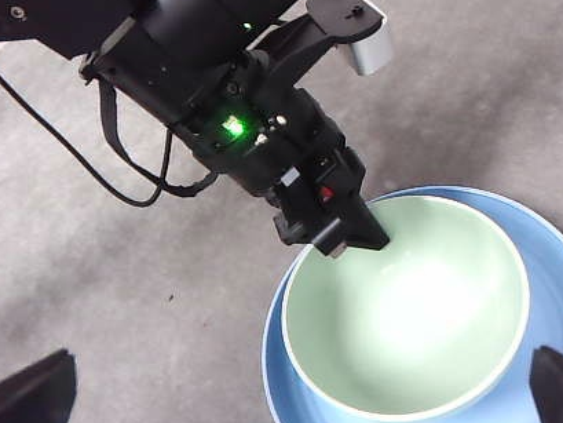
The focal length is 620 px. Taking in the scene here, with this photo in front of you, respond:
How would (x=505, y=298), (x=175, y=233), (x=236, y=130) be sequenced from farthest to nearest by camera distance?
(x=175, y=233), (x=505, y=298), (x=236, y=130)

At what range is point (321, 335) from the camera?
36.6cm

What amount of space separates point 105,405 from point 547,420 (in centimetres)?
39.3

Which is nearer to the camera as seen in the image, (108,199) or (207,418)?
(207,418)

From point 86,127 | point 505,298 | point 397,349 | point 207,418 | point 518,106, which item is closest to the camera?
point 505,298

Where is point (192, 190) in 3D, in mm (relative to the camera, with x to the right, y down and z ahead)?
(-58, -13, 407)

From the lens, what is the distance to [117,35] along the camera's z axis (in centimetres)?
26.9

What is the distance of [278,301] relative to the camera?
403mm

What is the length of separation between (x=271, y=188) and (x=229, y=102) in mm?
54

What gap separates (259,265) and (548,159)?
213 millimetres

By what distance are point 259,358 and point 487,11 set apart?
1.081 feet

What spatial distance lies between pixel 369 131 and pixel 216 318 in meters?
0.186

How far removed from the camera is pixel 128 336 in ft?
1.554

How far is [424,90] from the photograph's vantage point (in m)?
0.485

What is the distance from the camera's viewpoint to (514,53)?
46.7cm

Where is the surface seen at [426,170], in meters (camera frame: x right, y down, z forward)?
(0.104, -0.030, 0.444)

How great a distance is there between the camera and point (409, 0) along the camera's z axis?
54.7cm

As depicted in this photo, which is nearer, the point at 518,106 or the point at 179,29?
the point at 179,29

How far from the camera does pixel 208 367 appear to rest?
430 millimetres

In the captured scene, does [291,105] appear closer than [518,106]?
Yes

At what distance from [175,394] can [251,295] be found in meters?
0.085

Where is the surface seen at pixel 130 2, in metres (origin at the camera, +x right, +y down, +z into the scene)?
(-0.063, -0.087, 0.262)

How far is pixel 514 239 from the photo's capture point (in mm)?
375
